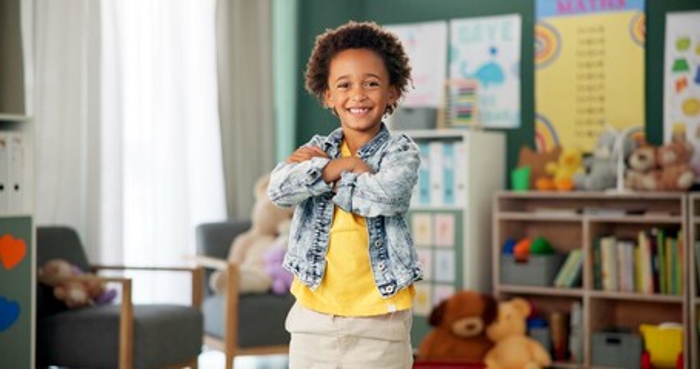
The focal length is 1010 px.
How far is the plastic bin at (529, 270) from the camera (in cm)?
482.8
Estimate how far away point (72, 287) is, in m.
3.807
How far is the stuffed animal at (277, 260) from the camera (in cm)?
447.7
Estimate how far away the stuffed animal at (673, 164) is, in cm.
450.4
